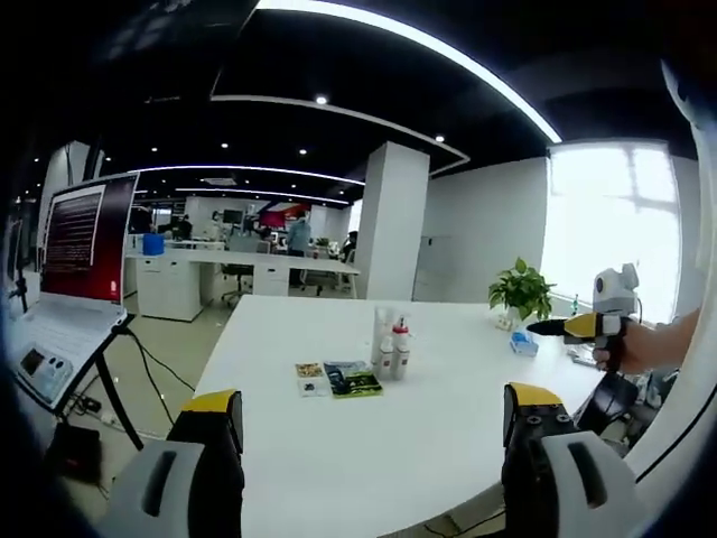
Q1. camera distance: the white table at (448, 427) less than the potted plant at (520, 296)? Write 1 for yes and 0 for no.
A1. 1

Q2. Quick one: depth of the point at (346, 482)? Give it in mm. Digits only.
A2. 252

Q3. What's the camera-distance offset of the point at (548, 302) beyond the point at (359, 415)? Give it in mm. Digits only.
A3. 555

Q4. how far apart the white table at (448, 427) and the point at (384, 339)
Give it in mm. Digits only.
A4. 256

Q5. Relative to the camera, is the point at (261, 433) farther off than the point at (242, 226)? Write 1 for yes and 0 for no.
A5. 0

